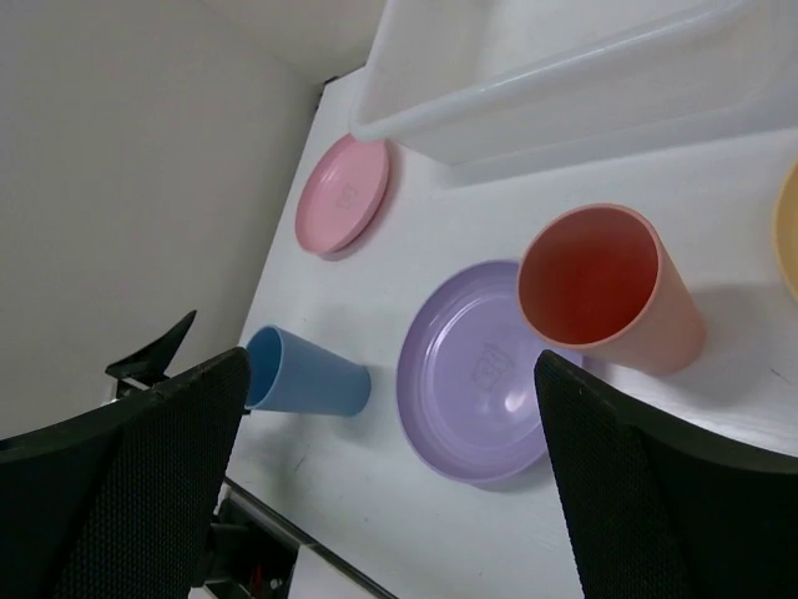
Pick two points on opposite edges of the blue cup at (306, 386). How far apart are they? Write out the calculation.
Real size ≈ 7.0 cm
Edge pixels: (305, 412), (310, 343)
Apparent size = √((310 - 305)² + (412 - 343)²) = 69 px
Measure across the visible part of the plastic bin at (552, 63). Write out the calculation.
Real size ≈ 36.7 cm
Edge pixels: (364, 82), (763, 82)
Apparent size = 763 - 364 = 399 px
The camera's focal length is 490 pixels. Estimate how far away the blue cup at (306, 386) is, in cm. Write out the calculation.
Distance = focal length · real size / apparent size = 490 · 7.0 / 69 = 49.7 cm
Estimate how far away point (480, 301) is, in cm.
48.4
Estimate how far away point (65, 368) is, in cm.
71.0
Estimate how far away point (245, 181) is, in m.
0.891
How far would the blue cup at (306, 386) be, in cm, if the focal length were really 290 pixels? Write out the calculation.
Distance = focal length · real size / apparent size = 290 · 7.0 / 69 = 29.4 cm
